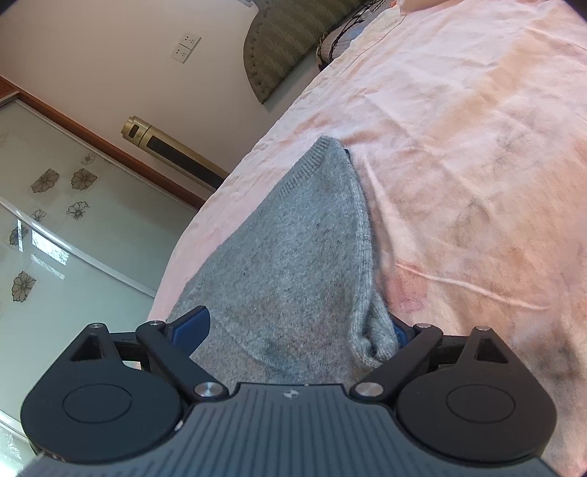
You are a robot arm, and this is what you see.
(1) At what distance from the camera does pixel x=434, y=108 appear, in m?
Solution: 0.163 meters
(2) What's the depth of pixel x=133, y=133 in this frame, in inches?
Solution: 42.8 inches
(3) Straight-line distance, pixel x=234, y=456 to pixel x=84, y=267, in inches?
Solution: 45.5 inches
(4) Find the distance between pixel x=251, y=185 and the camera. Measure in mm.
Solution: 464 millimeters
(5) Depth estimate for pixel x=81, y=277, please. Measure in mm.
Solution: 834 millimeters
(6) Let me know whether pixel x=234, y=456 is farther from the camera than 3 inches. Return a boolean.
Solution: False
